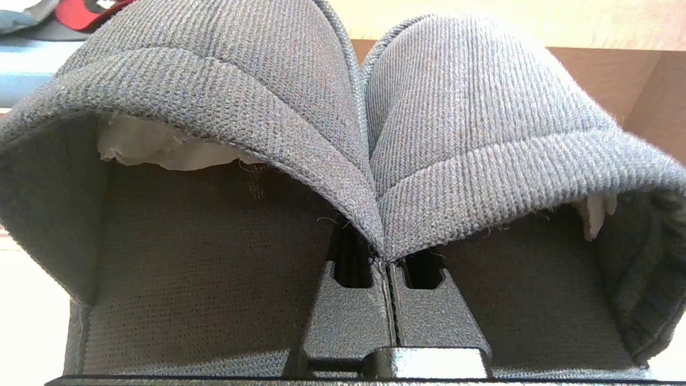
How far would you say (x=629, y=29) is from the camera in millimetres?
607
